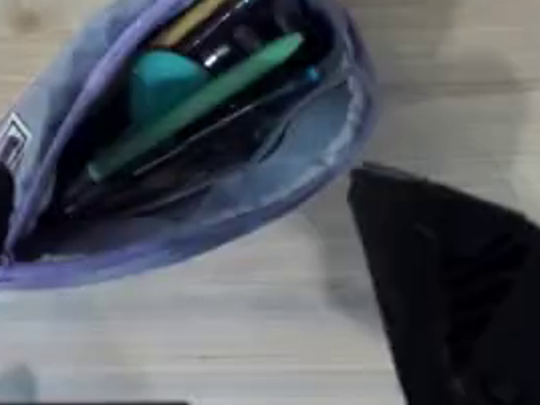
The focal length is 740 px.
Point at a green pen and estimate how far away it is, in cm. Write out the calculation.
Pixel: (264, 61)
Edge pixels: (88, 175), (303, 36)
Size in the image = √((303 − 88)² + (175 − 36)²) = 256 px
Actual size ≈ 11.1 cm
Depth = focal length × actual size / size in the image = 740 × 11.1 / 256 = 32.1 cm
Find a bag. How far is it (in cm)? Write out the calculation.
Pixel: (99, 248)
Edge pixels: (108, 7), (217, 245)
Size in the image = √((217 − 108)² + (245 − 7)²) = 262 px
Actual size ≈ 10.8 cm
Depth = focal length × actual size / size in the image = 740 × 10.8 / 262 = 30.5 cm
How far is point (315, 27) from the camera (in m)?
0.31
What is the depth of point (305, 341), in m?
0.39
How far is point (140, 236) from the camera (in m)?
0.30
